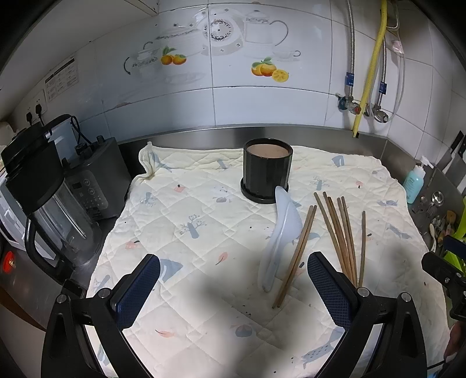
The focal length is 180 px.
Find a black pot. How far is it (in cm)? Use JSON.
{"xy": [259, 164], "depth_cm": 33.4}
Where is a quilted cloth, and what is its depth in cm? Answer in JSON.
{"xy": [206, 322], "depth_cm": 21.1}
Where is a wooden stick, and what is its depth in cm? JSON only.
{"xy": [282, 294], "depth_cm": 23.7}
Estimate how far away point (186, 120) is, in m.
0.442
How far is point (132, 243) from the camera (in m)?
0.310
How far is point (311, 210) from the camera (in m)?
0.363
